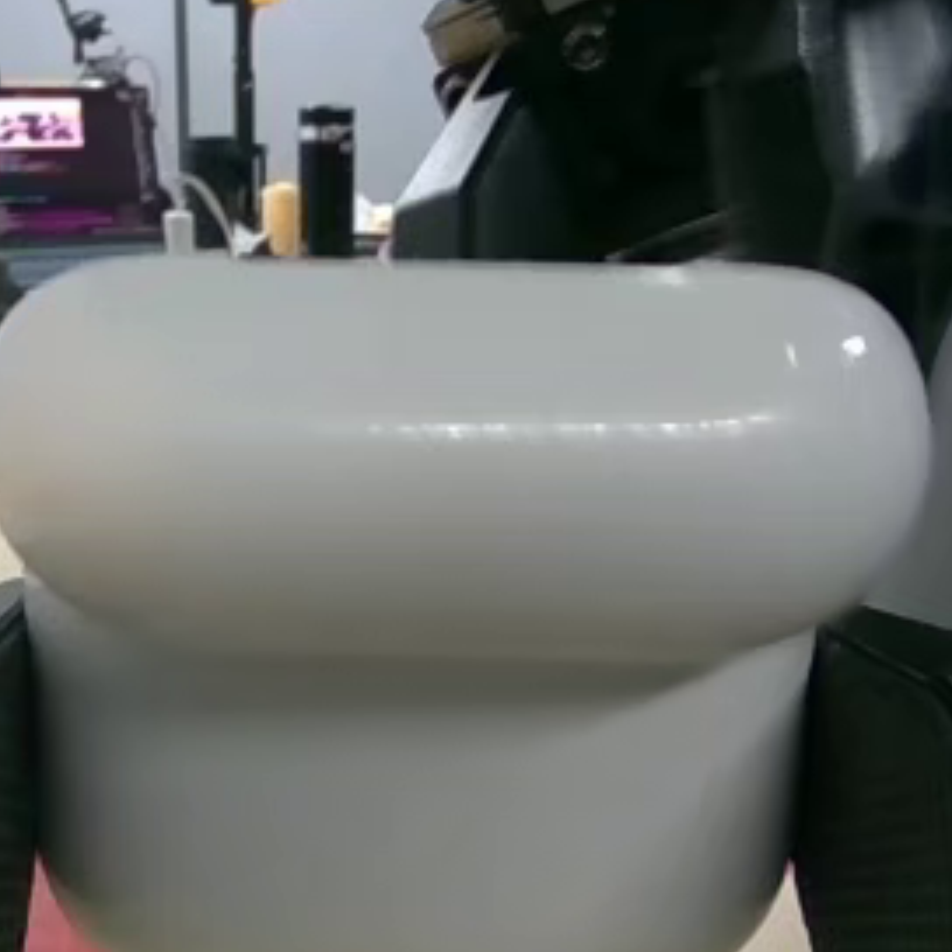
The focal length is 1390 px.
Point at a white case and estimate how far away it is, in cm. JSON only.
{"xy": [449, 621], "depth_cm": 7.7}
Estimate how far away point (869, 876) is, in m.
0.082
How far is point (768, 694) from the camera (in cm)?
8.4
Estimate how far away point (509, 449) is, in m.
0.073
